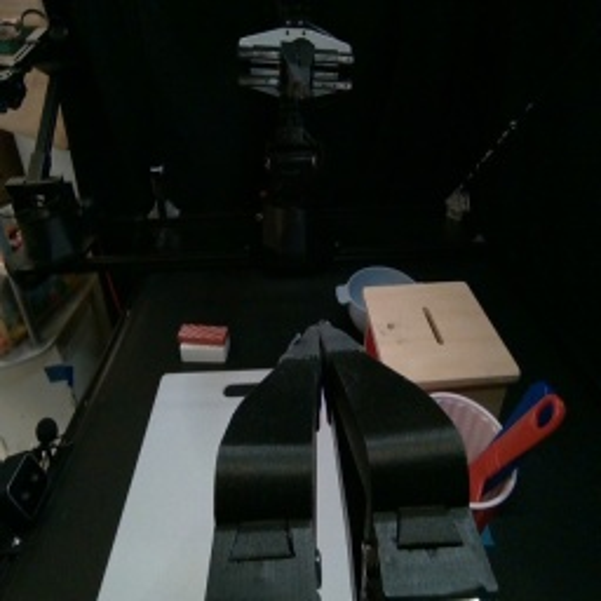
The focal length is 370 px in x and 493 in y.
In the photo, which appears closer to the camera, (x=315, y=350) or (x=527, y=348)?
(x=315, y=350)

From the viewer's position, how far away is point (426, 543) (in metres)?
0.067

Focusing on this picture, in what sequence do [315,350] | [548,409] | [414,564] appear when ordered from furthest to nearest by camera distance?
[548,409] → [315,350] → [414,564]

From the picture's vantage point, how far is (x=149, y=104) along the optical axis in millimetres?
815

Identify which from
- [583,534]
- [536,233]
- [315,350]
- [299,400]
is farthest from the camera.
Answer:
[536,233]

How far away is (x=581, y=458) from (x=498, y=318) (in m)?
0.245

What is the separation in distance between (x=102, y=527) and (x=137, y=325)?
308mm

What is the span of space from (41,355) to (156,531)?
665 millimetres

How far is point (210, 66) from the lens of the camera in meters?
0.780

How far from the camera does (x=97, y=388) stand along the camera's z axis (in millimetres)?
550

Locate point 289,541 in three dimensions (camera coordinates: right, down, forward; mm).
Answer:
(-2, 34, 69)

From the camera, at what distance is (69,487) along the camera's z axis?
43.7 cm

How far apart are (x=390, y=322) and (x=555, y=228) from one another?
1.273ft

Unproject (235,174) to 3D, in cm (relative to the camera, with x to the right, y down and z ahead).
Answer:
(-16.0, -22.7, 87.9)

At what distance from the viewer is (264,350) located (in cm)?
61.0

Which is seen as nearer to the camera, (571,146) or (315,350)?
(315,350)

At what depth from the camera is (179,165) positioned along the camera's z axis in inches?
33.64

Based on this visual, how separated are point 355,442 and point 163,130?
0.867 m

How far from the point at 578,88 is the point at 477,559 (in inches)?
27.92

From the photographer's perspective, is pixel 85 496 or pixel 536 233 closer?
pixel 85 496

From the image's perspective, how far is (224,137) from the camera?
32.74 inches

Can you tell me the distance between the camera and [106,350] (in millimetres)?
608

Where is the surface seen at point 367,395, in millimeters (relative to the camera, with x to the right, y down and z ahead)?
(16, 17, 90)
